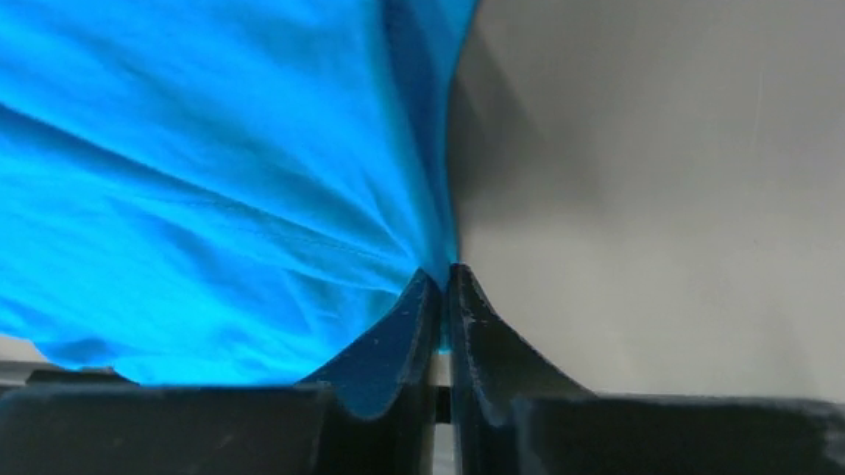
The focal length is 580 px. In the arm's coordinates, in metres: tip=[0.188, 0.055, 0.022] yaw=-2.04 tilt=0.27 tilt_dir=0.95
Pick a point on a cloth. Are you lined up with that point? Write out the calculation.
Cloth: at (228, 16)
Going straight down, the gripper lands at: (460, 228)
Error right in the image ~ -0.053 m
Error up in the image ~ 0.057 m
Image right, in the arm's axes = (cos(yaw), sin(yaw)) = (cos(-2.04), sin(-2.04)) = (-0.452, -0.892)
Image up, in the arm's axes = (-sin(yaw), cos(yaw)) = (0.892, -0.452)
Move = error right * image right + error up * image up = -0.053 * (-0.452, -0.892) + 0.057 * (0.892, -0.452) = (0.075, 0.022) m
Goal = tip + move = (0.188, 0.055) + (0.075, 0.022) = (0.263, 0.077) m
Length of the move = sqrt(0.075**2 + 0.022**2) = 0.078 m
Lined up (within 0.02 m)? 0.078 >= 0.02, so no
